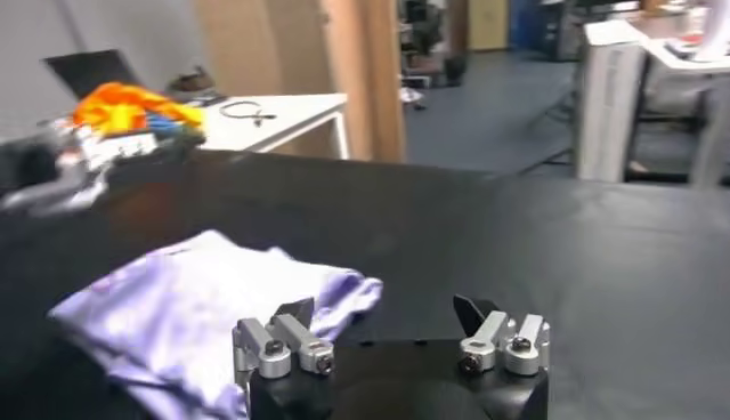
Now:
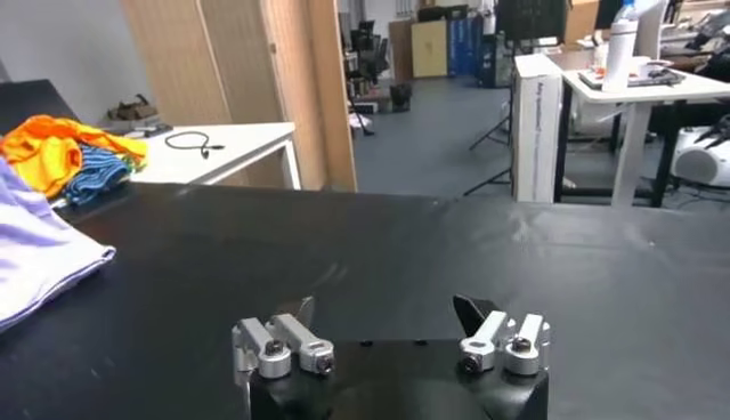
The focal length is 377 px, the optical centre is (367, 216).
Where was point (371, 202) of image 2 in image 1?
[421, 175]
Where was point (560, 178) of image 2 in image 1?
[628, 161]
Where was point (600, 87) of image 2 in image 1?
[690, 56]
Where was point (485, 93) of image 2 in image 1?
[546, 66]
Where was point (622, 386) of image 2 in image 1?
[697, 385]
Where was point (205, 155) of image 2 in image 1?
[258, 124]
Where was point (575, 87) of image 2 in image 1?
[656, 58]
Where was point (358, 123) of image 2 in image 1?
[409, 98]
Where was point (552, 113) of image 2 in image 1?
[627, 86]
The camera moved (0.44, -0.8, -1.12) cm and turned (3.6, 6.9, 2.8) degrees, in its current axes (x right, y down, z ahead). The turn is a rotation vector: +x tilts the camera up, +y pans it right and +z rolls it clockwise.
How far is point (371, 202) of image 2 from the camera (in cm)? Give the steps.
Same point in image 1: (421, 175)
Lens distortion: small
With the camera's turn undone = (421, 175) rotated by (-3.6, -6.9, -2.8) degrees = (374, 198)
Disparity in y = 198 - 202 = -4 px, too small to triangulate
Estimated depth ≈ 64.3 cm
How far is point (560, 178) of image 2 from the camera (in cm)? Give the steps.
Same point in image 1: (628, 161)
Lens distortion: small
With the camera's turn undone = (628, 161) rotated by (-3.6, -6.9, -2.8) degrees = (562, 177)
Disparity in x = 562 - 560 = 2 px, too small to triangulate
Estimated depth ≈ 212.0 cm
